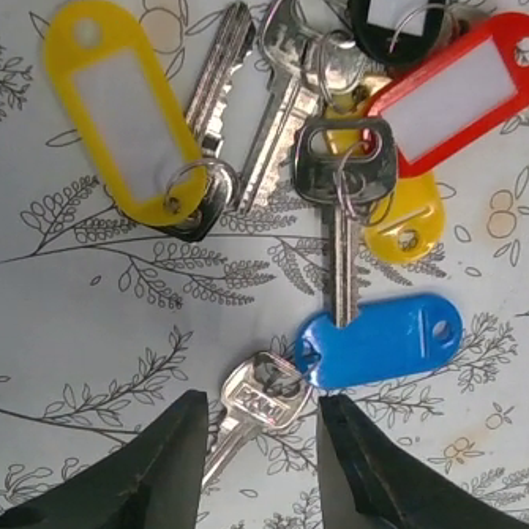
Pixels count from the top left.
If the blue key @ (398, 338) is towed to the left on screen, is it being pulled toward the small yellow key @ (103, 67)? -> yes
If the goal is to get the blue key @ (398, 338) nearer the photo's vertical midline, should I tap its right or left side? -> right
